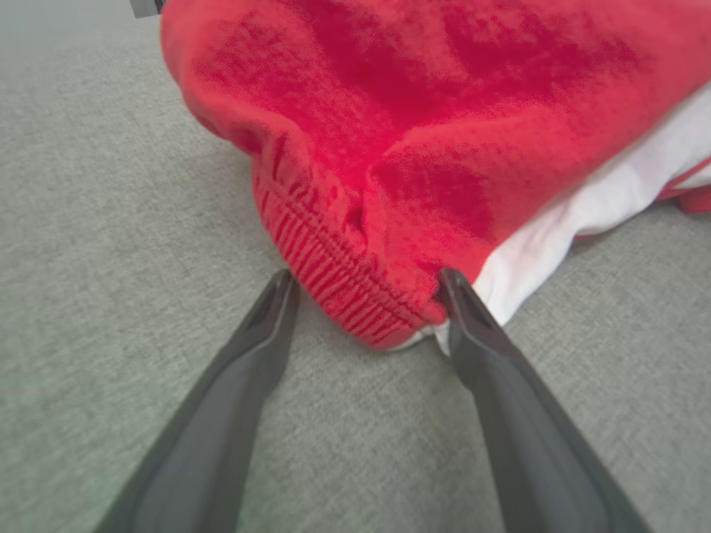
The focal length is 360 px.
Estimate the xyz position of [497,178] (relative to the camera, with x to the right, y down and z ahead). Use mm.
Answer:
(40, -25, 99)

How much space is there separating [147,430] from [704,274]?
0.188m

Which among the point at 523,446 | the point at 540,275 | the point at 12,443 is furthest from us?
the point at 540,275

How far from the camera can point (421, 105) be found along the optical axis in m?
0.102

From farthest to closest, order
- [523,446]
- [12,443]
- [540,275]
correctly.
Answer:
1. [540,275]
2. [12,443]
3. [523,446]

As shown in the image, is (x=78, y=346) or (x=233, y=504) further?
(x=78, y=346)

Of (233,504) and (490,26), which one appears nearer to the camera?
(233,504)

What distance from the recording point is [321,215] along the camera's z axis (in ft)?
0.285

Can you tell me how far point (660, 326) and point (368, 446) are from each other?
104mm

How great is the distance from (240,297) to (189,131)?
0.084 meters

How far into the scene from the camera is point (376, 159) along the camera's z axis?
10.2 cm

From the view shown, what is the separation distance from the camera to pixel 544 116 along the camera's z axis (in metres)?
0.098

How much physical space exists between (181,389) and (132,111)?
0.421 ft

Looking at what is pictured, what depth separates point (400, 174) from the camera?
99 millimetres

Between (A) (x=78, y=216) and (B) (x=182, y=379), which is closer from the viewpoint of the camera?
(B) (x=182, y=379)

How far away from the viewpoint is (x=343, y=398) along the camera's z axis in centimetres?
9.3

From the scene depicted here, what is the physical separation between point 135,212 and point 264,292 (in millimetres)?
60

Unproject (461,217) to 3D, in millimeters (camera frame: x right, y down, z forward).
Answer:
(32, -14, 104)

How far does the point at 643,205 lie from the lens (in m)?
0.115

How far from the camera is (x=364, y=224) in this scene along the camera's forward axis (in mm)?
93

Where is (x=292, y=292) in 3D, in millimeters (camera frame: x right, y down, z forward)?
(-16, 7, 97)

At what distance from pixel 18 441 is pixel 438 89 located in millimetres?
135

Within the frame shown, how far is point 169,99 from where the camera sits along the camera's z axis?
0.535ft
